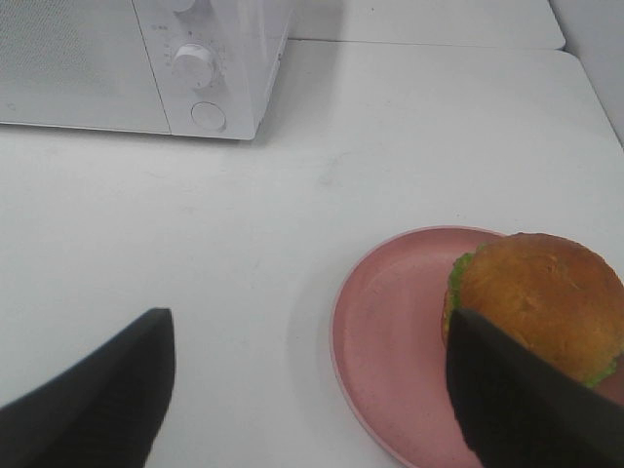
**The burger at (536,297), relative to the gripper: left side or right side?**
In this image, the burger at (536,297) sits on the gripper's right.

**How far past the fingertips, in the pointing direction, is the burger at (536,297)? Give it in centimeters.**
In the pointing direction, the distance still to close between the jaws and the burger at (536,297) is 14.9 centimeters.

